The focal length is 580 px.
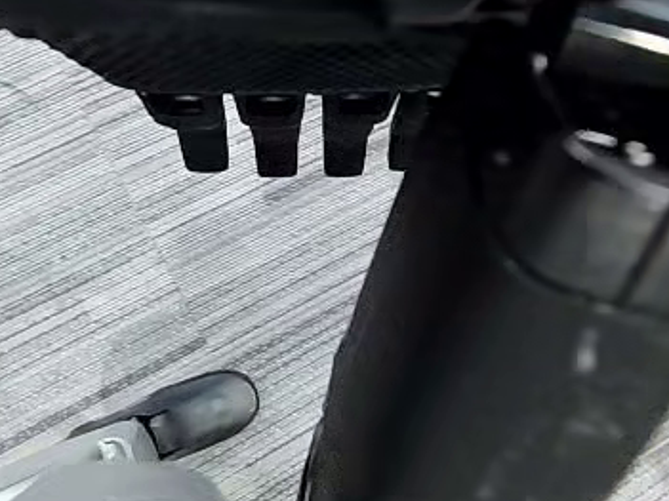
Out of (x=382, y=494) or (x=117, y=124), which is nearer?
(x=382, y=494)

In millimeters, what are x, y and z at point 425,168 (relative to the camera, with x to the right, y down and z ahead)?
(10, -9, 62)

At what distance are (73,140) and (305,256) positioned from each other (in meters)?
0.263

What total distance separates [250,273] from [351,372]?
531 mm

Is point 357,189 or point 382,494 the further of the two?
point 357,189

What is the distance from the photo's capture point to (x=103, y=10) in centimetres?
6.1

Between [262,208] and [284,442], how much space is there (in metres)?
0.243

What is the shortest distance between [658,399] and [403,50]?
46mm

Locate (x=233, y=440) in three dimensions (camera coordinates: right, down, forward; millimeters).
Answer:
(-102, 194, 582)

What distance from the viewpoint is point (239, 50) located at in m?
0.073

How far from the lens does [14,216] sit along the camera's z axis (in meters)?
0.551

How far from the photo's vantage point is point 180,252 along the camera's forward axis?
1.914 feet

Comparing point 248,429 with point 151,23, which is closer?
point 151,23

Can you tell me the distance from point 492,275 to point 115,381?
570 millimetres

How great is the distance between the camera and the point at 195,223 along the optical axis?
23.18 inches

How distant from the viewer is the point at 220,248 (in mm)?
593

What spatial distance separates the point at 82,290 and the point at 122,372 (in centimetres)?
9.0

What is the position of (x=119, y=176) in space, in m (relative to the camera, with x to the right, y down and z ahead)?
(-0.217, -0.074, 0.576)

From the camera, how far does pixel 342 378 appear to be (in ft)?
0.256

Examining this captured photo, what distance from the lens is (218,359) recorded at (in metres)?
0.584

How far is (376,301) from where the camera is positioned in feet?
0.232
